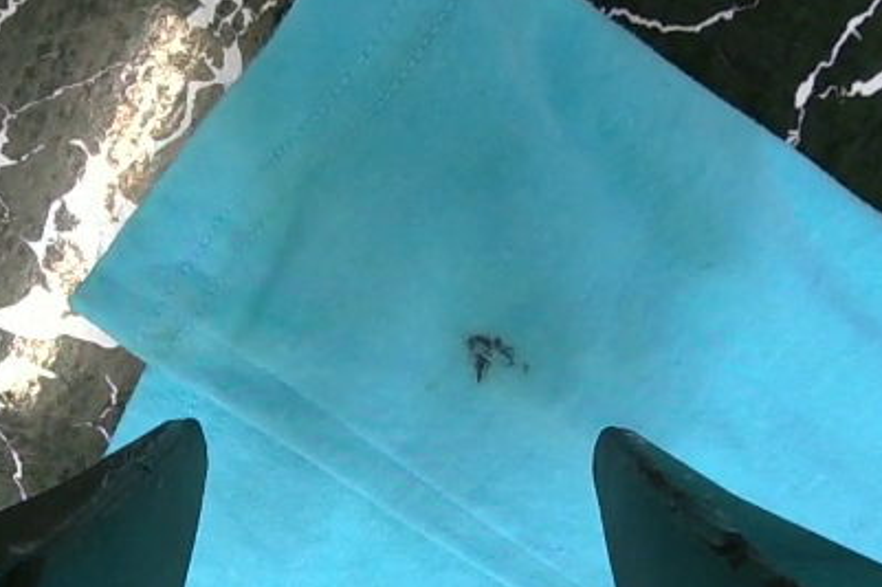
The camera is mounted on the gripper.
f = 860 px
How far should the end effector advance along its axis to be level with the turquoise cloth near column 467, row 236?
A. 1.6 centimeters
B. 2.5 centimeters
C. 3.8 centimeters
C.
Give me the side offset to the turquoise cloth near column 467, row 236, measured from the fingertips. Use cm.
Right by 1.2 centimeters.
